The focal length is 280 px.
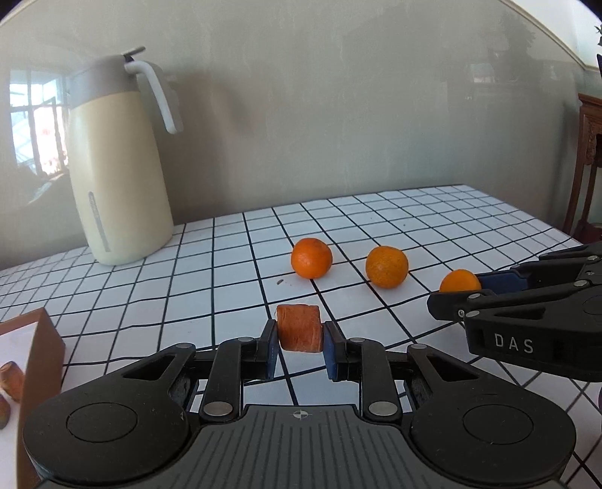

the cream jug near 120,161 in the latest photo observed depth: 27.3 centimetres
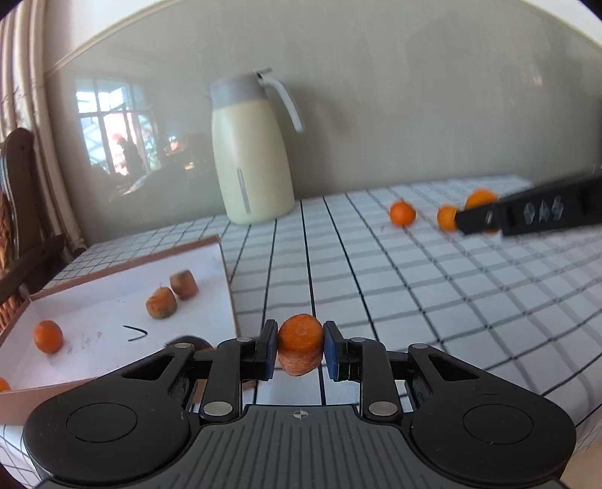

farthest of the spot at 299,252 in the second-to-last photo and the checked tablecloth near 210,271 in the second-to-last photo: the checked tablecloth near 210,271 in the second-to-last photo
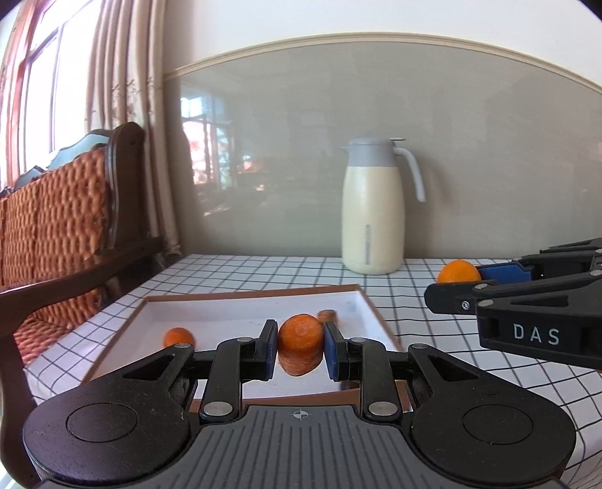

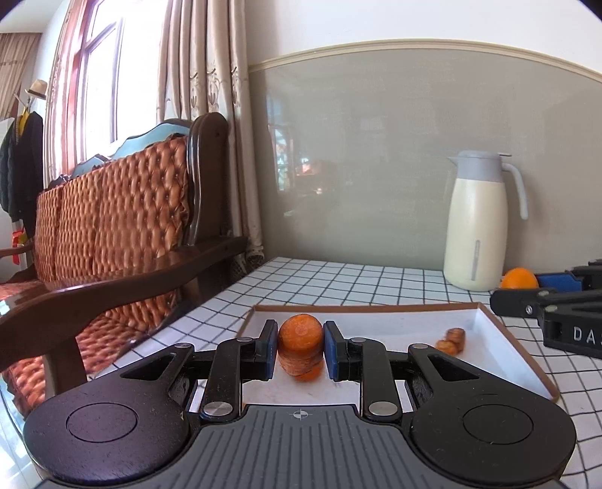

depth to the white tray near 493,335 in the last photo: 30.0 centimetres
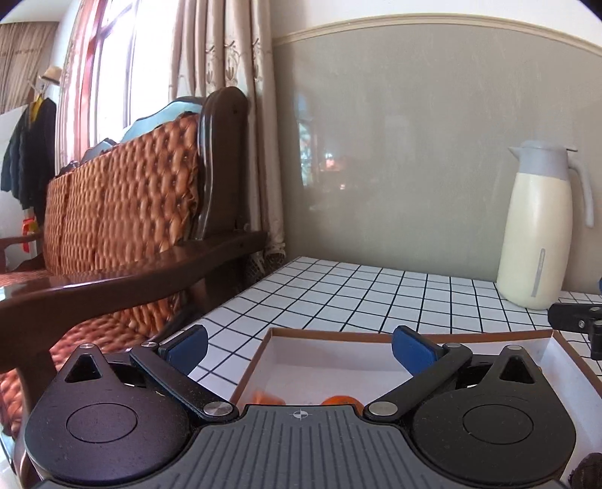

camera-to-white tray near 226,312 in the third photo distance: 41.2 centimetres
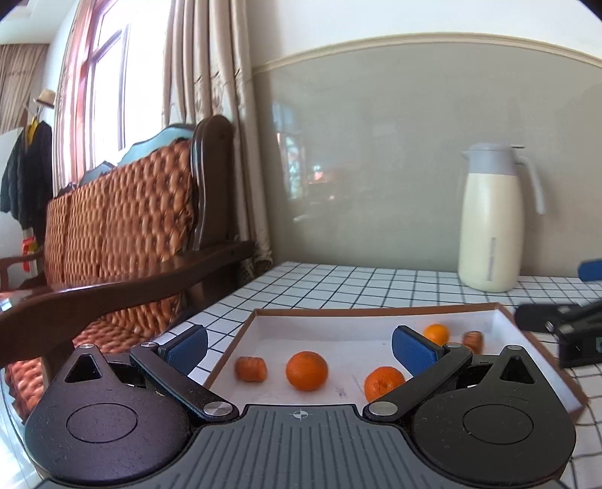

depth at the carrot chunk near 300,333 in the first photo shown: 13.2 centimetres
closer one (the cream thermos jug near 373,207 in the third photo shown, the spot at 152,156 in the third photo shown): the cream thermos jug near 373,207 in the third photo shown
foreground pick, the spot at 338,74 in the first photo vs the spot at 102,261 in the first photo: the spot at 102,261 in the first photo
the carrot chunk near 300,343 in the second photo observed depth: 12.7 centimetres
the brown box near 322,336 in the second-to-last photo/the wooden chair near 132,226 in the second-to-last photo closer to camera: the brown box
